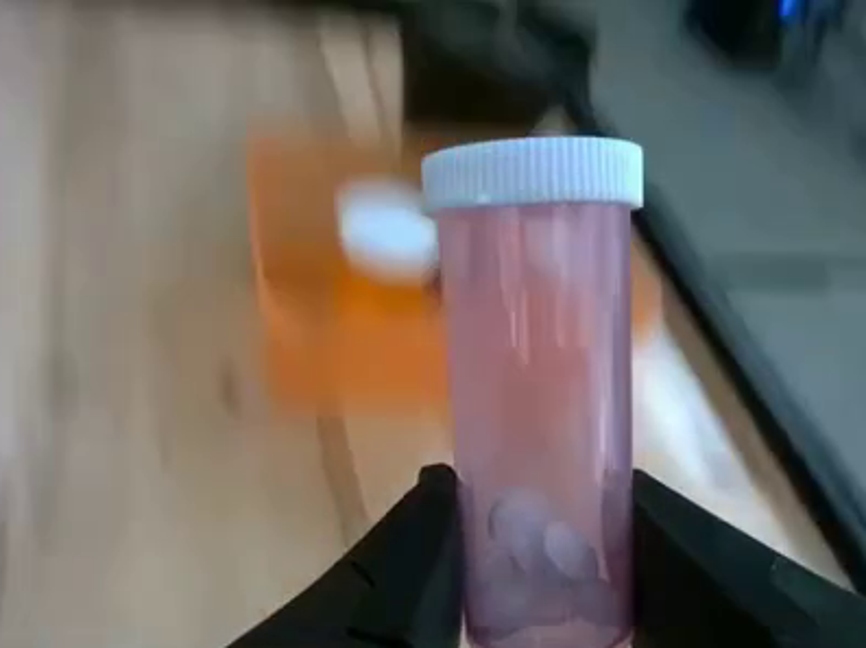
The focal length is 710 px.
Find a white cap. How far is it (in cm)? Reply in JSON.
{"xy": [526, 171], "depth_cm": 8.1}
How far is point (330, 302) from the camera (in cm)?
28.7
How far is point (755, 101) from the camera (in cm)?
300.0
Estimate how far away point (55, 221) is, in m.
0.35
